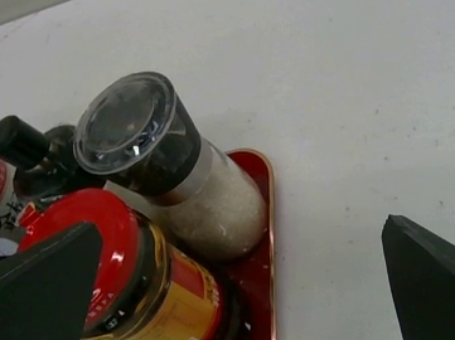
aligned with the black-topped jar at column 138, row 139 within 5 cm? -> No.
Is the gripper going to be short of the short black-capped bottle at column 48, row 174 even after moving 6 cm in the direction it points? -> Yes.
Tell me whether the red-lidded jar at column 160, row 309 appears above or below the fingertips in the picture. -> Below.
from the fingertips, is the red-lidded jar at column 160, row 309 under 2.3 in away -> No.
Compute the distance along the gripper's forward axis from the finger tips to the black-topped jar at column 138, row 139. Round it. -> 8 cm.
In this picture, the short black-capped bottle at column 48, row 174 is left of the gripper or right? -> Left.
